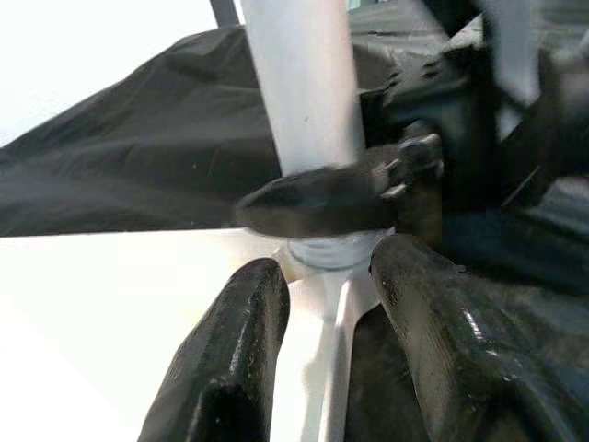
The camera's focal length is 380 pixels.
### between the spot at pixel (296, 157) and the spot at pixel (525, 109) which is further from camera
the spot at pixel (296, 157)

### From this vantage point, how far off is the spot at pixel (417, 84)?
~129 mm

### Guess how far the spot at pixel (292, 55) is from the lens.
~127 mm

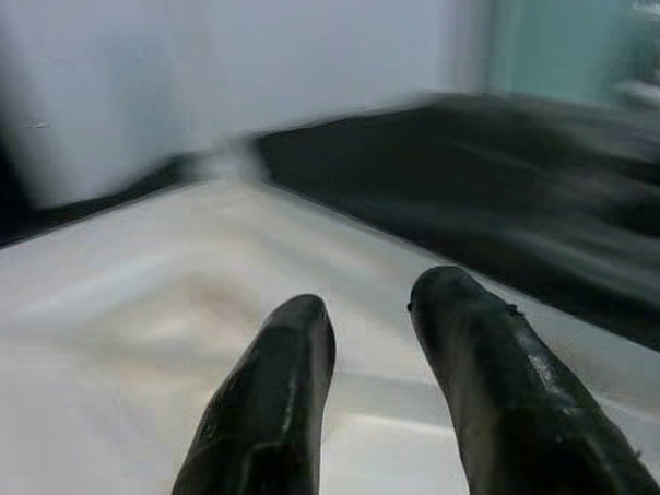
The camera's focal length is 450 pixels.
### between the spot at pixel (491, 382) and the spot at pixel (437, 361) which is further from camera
the spot at pixel (437, 361)

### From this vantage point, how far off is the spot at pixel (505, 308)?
~75 mm

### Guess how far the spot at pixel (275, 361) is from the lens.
~69 mm

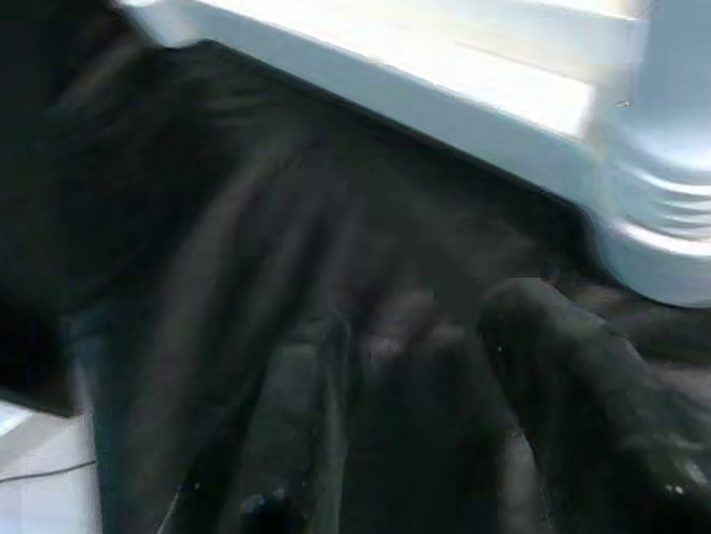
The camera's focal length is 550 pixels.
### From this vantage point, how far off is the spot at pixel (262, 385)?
~71 mm

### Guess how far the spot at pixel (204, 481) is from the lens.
~61 mm

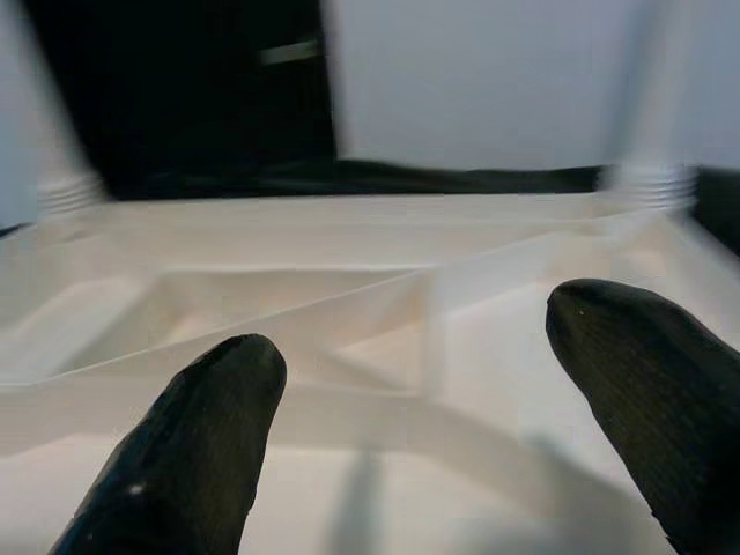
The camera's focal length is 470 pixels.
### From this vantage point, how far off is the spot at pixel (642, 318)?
~76 mm

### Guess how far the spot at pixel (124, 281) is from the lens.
~325 mm

